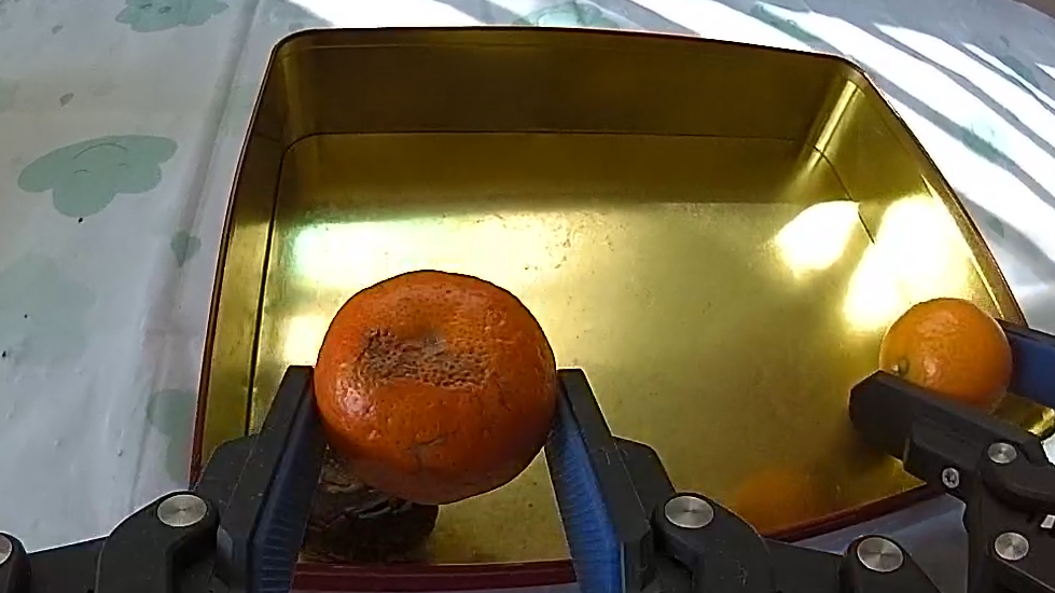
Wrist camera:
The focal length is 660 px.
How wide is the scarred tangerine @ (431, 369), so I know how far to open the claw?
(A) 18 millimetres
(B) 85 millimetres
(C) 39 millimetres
(C) 39 millimetres
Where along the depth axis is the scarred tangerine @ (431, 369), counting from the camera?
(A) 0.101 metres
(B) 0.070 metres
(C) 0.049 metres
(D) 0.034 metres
(A) 0.101 metres
